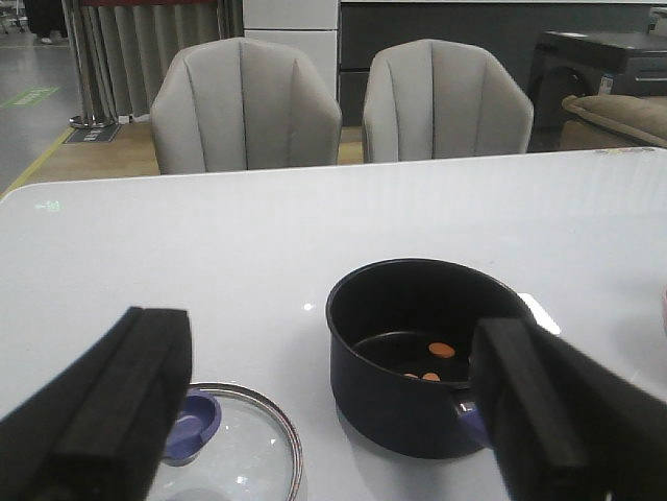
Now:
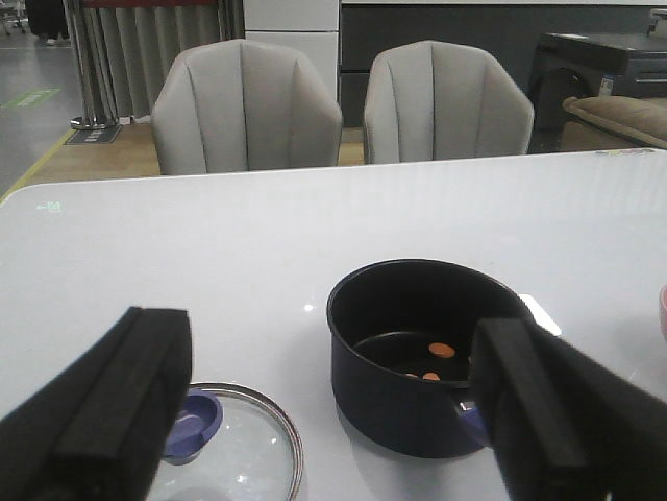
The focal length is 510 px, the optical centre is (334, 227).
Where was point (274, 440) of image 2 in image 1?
[273, 441]
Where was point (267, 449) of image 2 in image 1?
[266, 450]
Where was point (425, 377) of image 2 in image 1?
[425, 377]
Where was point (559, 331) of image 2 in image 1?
[559, 331]
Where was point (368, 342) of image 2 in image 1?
[368, 342]
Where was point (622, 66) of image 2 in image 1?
[622, 64]
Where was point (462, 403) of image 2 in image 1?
[462, 404]
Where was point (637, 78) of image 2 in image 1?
[636, 77]
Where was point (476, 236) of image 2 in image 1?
[476, 235]
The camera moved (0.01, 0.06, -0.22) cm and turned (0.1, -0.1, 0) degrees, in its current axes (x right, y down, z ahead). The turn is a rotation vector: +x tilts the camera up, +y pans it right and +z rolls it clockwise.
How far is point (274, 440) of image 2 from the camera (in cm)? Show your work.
In image 1: (273, 441)
Lens distortion: small
Without the rotation = (273, 441) rotated by (-0.1, 0.1, 0) degrees = (274, 442)
Parallax in y = 442 - 440 = 2 px, too small to triangulate
Depth by eye ≈ 41.1 cm
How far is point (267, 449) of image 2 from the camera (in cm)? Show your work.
In image 1: (266, 450)
Lens distortion: small
Without the rotation = (266, 450) rotated by (-0.1, 0.1, 0) degrees = (267, 451)
Parallax in y = 451 - 449 = 2 px, too small to triangulate
Depth by eye ≈ 40.4 cm
